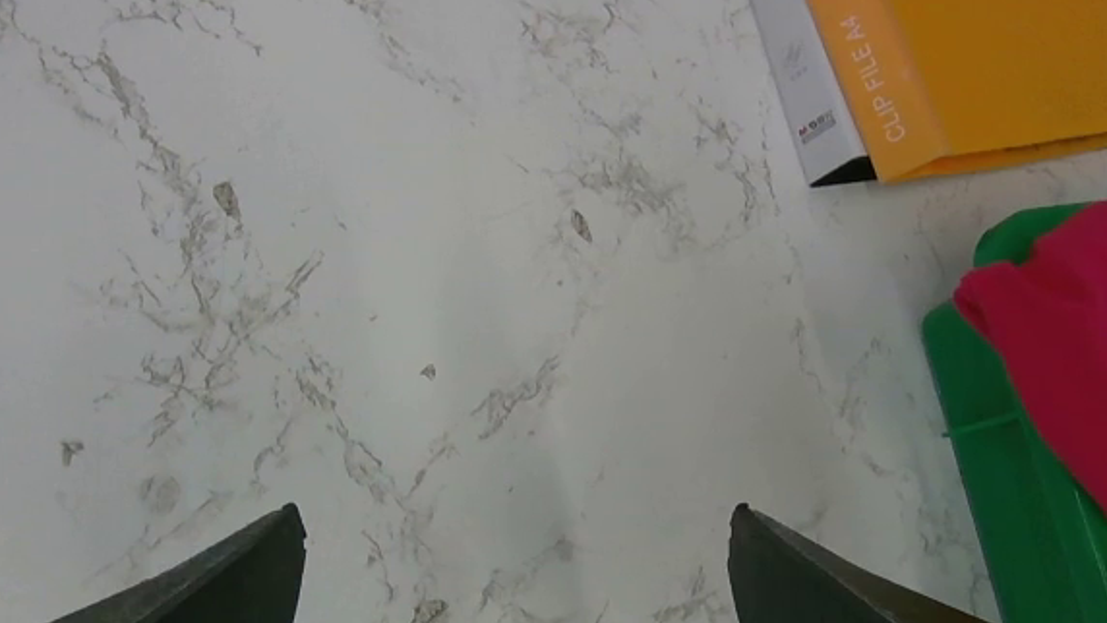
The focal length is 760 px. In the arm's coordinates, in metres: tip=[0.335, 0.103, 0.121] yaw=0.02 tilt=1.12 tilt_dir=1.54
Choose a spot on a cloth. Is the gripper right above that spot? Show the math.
Cloth: at (1061, 316)
Going straight down, the gripper lands at: (481, 565)
Offset right in the picture ≈ 0.153 m
Offset up in the picture ≈ 0.061 m
Picture right, in the arm's axes = (cos(yaw), sin(yaw)) = (cos(0.02), sin(0.02)) = (1.000, 0.020)
Picture up, in the arm's axes = (-sin(yaw), cos(yaw)) = (-0.020, 1.000)
Move = offset right * picture right + offset up * picture up = 0.153 * (1.000, 0.020) + 0.061 * (-0.020, 1.000) = (0.152, 0.064) m
Target = tip + move = (0.335, 0.103) + (0.152, 0.064) = (0.487, 0.167) m
Distance to move = sqrt(0.152^2 + 0.064^2) = 0.165 m
Lined up (within 0.02 m)? 0.165 >= 0.02, so no
